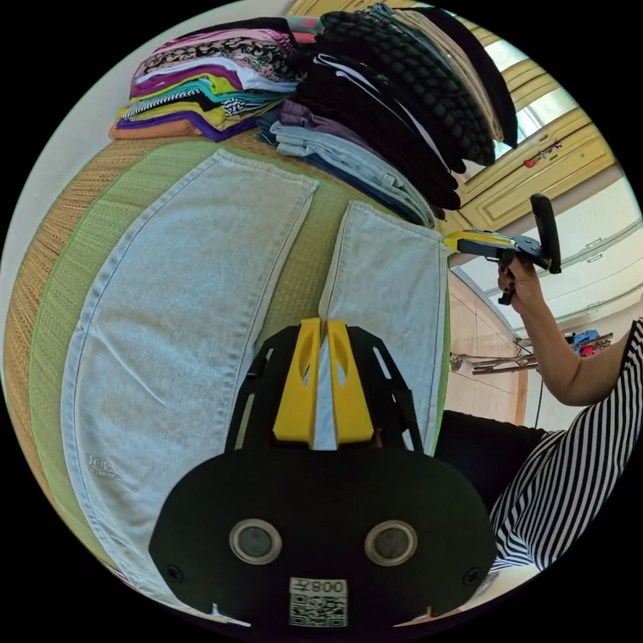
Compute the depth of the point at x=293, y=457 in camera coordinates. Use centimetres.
About 4.9 cm from the camera.
